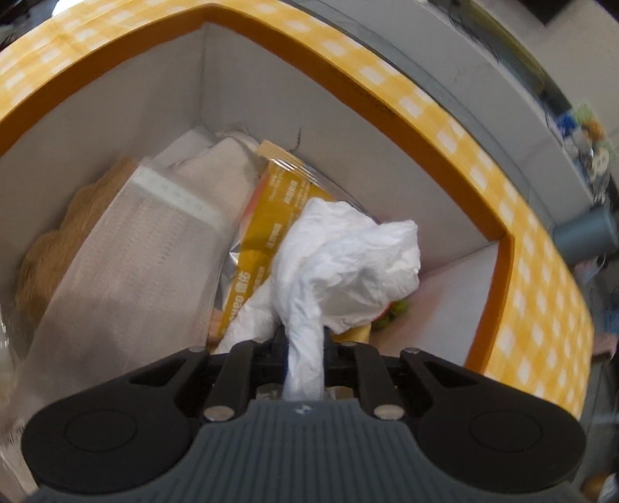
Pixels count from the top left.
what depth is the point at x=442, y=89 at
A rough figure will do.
112 centimeters
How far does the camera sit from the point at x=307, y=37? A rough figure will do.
28 centimeters
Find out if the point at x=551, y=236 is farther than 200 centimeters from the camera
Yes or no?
no
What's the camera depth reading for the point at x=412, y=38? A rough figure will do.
102 centimeters
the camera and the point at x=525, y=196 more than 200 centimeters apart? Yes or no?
no
